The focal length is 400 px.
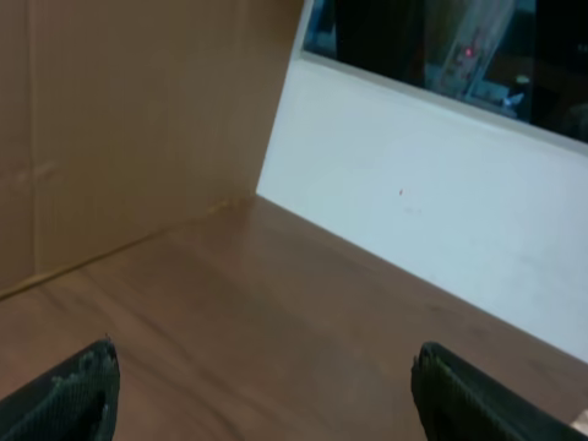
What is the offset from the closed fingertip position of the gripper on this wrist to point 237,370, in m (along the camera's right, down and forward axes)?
(-0.074, 0.178, 0.461)

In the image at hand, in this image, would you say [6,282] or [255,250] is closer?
[6,282]

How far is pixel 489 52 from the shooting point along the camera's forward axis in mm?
777

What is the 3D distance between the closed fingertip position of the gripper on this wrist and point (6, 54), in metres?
0.507

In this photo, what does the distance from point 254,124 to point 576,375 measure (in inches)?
32.45

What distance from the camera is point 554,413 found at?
66.2 centimetres

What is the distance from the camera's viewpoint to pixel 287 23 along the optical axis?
2.888 ft

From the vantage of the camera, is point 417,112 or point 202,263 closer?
point 202,263

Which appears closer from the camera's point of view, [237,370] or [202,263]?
[237,370]

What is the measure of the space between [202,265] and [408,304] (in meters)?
0.423

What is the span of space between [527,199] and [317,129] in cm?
46.0

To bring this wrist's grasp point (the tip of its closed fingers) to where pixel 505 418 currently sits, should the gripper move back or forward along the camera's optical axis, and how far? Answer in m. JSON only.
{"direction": "back", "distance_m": 0.032}

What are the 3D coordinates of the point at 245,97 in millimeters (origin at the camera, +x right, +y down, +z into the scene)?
(-106, -267, 859)

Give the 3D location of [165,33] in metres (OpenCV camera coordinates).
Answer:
(-0.199, -0.290, 0.604)

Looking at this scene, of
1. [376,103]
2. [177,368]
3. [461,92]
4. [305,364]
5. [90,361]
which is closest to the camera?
[90,361]

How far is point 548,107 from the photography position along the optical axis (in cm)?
75.8

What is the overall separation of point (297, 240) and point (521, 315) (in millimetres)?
495

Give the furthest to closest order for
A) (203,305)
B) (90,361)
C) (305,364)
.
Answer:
(203,305) > (305,364) > (90,361)

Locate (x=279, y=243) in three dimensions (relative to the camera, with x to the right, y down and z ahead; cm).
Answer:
(-3.4, 5.1, 90.4)

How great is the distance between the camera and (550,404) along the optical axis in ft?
2.224

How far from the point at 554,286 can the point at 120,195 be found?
2.750 ft

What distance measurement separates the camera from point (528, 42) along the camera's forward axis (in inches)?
29.38

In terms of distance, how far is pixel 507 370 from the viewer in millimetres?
729

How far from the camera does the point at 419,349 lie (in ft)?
2.329

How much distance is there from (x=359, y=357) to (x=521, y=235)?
16.66 inches

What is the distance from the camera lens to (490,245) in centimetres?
84.2

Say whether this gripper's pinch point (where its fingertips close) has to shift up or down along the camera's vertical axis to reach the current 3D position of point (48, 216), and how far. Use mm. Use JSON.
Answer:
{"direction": "up", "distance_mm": 40}
